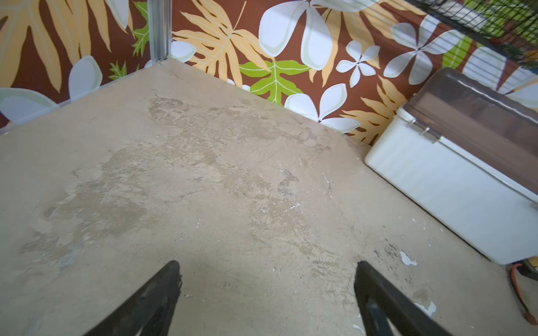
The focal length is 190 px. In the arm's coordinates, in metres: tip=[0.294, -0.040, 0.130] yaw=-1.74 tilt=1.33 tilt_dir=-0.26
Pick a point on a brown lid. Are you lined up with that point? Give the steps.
Brown lid: at (486, 123)
Spot straight below the gripper: (219, 328)
Gap right in the picture: about 0.362 m
Gap up in the picture: about 0.234 m
Picture right, in the arm's axes = (cos(yaw), sin(yaw)) = (cos(-1.74), sin(-1.74)) = (-0.168, -0.986)
Picture up, in the arm's axes = (-sin(yaw), cos(yaw)) = (0.986, -0.168)
Move = gap right * picture right + gap up * picture up = 0.362 * (-0.168, -0.986) + 0.234 * (0.986, -0.168) = (0.170, -0.396) m
Target = tip + move = (0.294, -0.040) + (0.170, -0.396) = (0.464, -0.436) m
Length of the move = sqrt(0.170^2 + (-0.396)^2) = 0.431 m
Lined up (within 0.02 m)? 0.431 >= 0.02, so no
